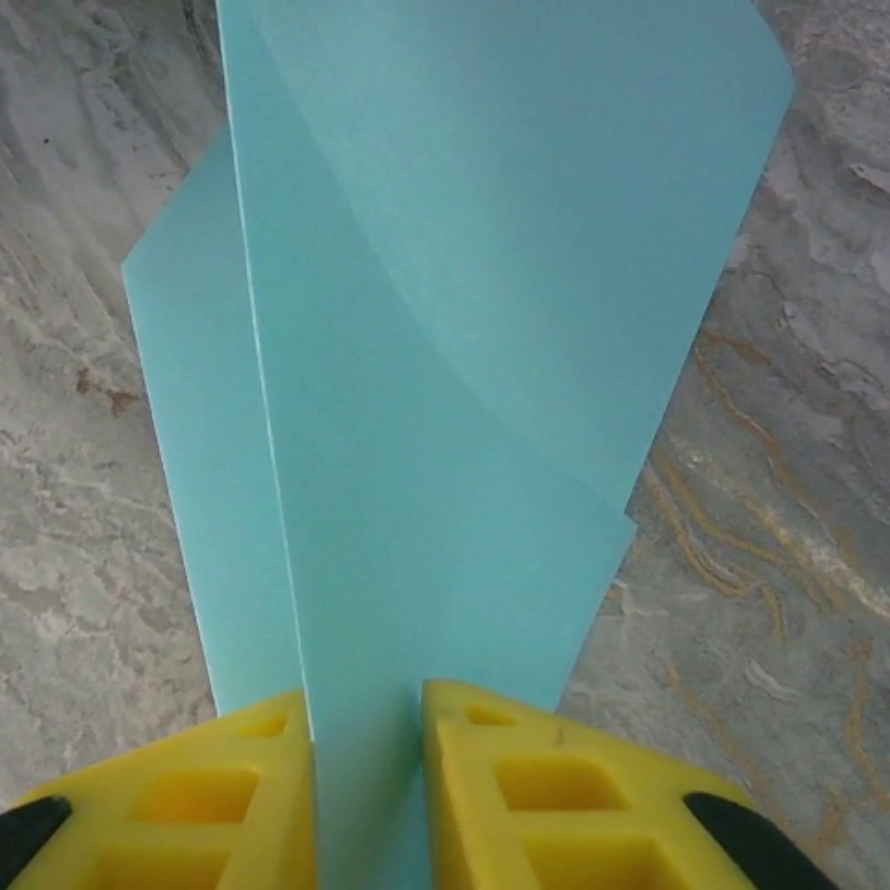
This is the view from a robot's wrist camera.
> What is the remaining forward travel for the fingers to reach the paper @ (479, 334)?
about 2.0 inches
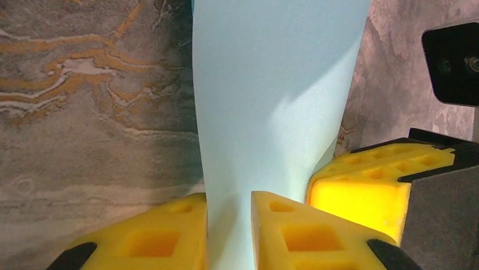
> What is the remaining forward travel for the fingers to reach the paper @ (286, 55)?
about 1.7 inches
